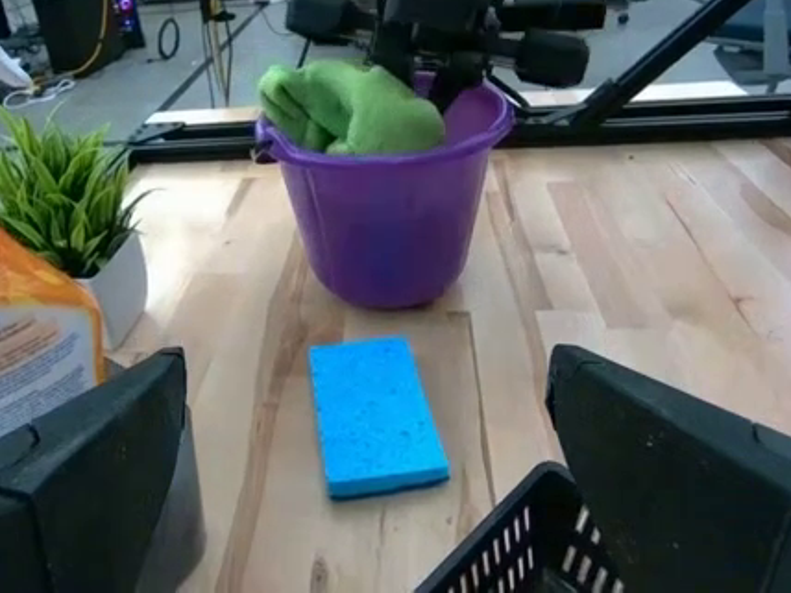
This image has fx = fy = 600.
my fingertips and the green cloth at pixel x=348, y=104: how far apart? Roughly is fine.
Answer:
282 mm
Vertically, in the gripper's view, how far is the blue sponge from the jaws' center line? Roughly is fine.
Answer:
Down 134 mm
How far laterally do the gripper fingers have to travel to be aligned with the blue sponge? Roughly is fine.
Answer:
Right 24 mm
How far does the hand have to reach forward to get level with the blue sponge? Roughly is fine.
Answer:
188 mm
